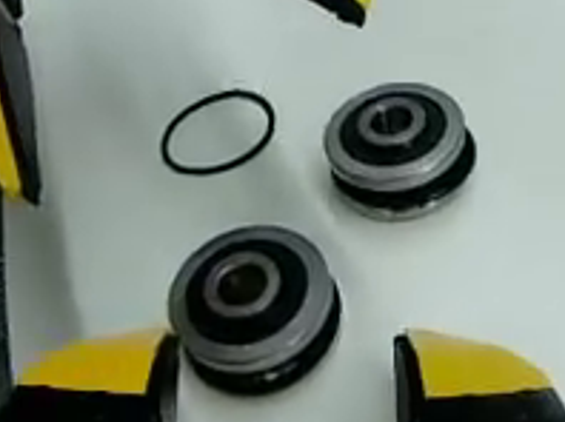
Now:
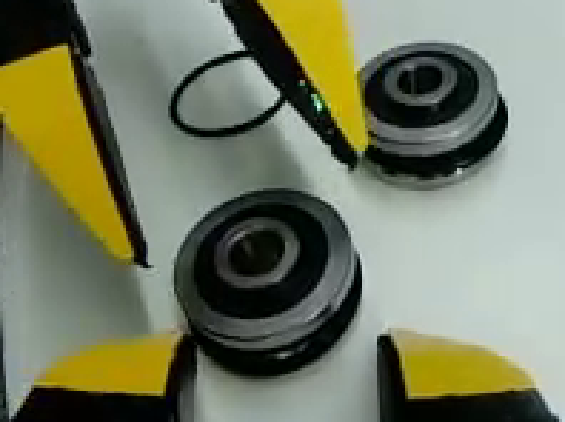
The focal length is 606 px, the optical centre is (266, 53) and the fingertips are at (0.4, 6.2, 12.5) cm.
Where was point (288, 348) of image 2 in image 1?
[274, 370]
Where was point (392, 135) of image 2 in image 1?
[366, 173]
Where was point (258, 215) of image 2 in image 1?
[242, 250]
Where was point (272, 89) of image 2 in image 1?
[255, 130]
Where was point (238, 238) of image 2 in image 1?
[225, 271]
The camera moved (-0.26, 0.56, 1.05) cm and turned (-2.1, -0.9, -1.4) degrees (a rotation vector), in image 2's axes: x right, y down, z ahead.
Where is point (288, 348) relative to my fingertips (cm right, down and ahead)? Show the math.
Same point in image 1: (274, 370)
Lens distortion: too large to triangulate
Estimated depth ≈ 11.5 cm
Right of the camera ≈ 0.5 cm
Down from the camera ≈ 6.1 cm
Offset = (right, down, depth) − fingertips = (0.5, 6.1, 11.5) − (0.4, 6.2, 12.5) = (0.1, -0.1, -1.0) cm
Between the fingers? yes
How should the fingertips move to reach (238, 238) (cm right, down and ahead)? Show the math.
Same point in image 1: (225, 271)
Lens distortion: small
Without the rotation = (225, 271) rotated by (2.1, 0.9, 1.4) degrees = (230, 245)
Disparity in x = 230 − 238 = -8 px, too small to triangulate
Estimated depth ≈ 13.5 cm
Right of the camera ≈ -0.6 cm
Down from the camera ≈ 4.3 cm
Offset = (right, down, depth) − fingertips = (-0.6, 4.3, 13.5) − (0.4, 6.2, 12.5) = (-1.0, -1.9, 1.0) cm
Between the fingers? no
